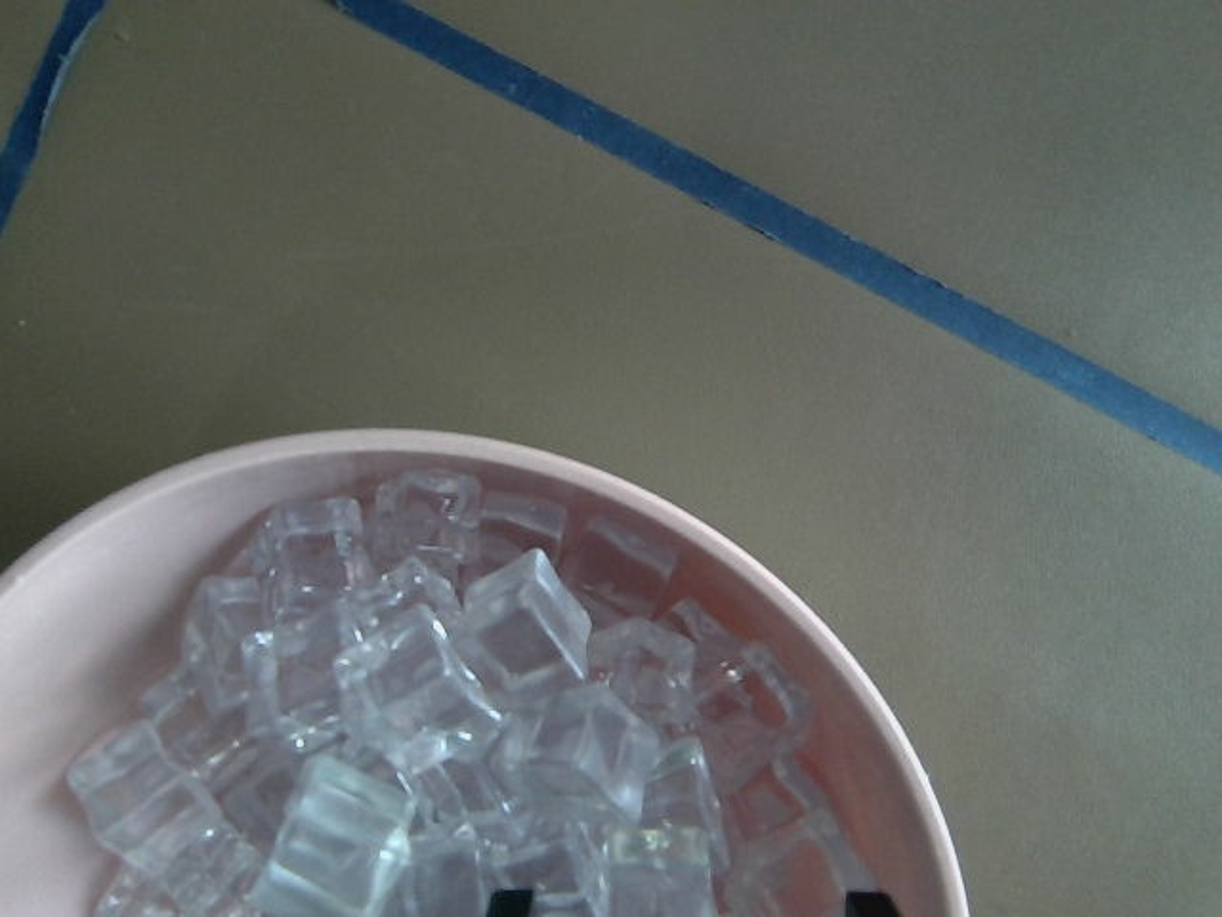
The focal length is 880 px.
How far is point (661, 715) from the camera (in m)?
0.186
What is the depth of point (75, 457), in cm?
25.2
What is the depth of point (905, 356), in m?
0.238
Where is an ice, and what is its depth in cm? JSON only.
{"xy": [337, 860], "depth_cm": 16.1}
